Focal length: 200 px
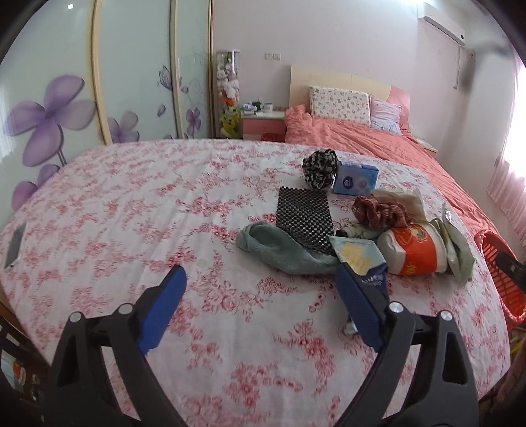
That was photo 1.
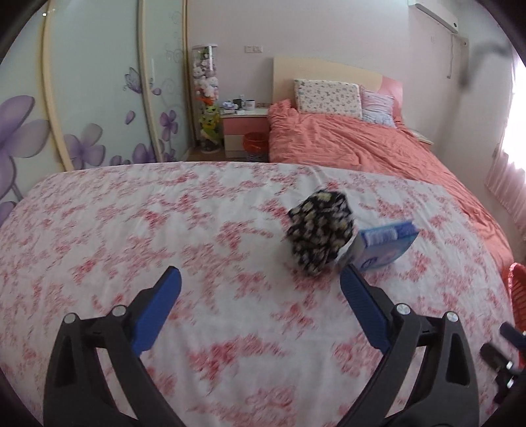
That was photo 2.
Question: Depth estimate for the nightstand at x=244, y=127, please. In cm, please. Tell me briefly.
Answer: 168.3 cm from the camera.

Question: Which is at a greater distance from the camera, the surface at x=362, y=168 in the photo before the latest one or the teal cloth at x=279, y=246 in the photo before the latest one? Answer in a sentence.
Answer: The farther one is the surface at x=362, y=168 in the photo before the latest one.

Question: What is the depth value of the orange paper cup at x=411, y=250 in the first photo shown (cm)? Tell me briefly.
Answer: About 18.2 cm.

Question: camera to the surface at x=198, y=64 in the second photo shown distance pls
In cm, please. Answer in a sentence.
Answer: I'd estimate 142.2 cm.

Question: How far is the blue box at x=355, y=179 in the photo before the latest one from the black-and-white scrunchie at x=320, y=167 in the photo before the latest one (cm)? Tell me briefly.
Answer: 6.0 cm or so.

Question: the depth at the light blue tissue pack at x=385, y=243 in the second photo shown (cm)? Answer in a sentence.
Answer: The camera is 13.8 cm from the light blue tissue pack at x=385, y=243 in the second photo shown.

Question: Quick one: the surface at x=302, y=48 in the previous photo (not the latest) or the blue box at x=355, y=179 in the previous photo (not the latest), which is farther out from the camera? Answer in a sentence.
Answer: The more distant is the surface at x=302, y=48 in the previous photo (not the latest).

